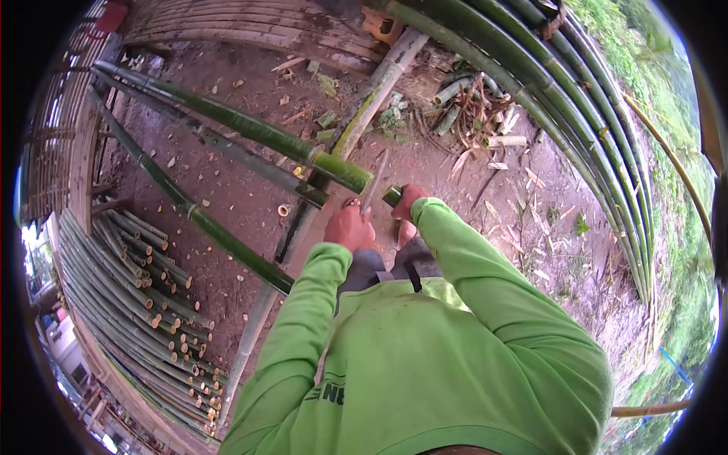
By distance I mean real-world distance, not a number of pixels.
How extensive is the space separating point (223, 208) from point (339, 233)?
1.099 meters

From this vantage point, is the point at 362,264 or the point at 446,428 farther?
the point at 362,264

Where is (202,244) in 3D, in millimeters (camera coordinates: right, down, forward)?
(-1046, 100, 1173)

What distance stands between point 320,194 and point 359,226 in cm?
16.6

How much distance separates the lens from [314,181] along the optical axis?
547 mm

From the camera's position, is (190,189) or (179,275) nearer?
(179,275)

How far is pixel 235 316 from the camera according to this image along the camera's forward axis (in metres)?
1.242

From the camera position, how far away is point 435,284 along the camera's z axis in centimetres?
53.0

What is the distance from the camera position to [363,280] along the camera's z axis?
0.621m

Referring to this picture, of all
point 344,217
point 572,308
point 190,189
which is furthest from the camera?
point 572,308

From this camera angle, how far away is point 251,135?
481 mm

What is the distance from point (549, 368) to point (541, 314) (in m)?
0.083

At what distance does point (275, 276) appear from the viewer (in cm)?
59.4

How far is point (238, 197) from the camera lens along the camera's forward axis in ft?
3.754

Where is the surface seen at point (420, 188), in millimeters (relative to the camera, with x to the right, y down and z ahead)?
(121, -95, 554)

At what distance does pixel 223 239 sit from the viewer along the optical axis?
1.820 ft

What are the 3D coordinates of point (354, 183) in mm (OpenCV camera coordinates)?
(-36, -98, 509)

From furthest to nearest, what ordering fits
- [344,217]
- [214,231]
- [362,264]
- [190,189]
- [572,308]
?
[572,308] > [190,189] > [362,264] > [214,231] > [344,217]

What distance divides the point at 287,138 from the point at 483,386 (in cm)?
55.5

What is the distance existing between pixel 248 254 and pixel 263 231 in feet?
2.170

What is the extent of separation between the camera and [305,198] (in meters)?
0.527

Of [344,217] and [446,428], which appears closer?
[446,428]

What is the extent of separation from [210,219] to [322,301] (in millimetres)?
473
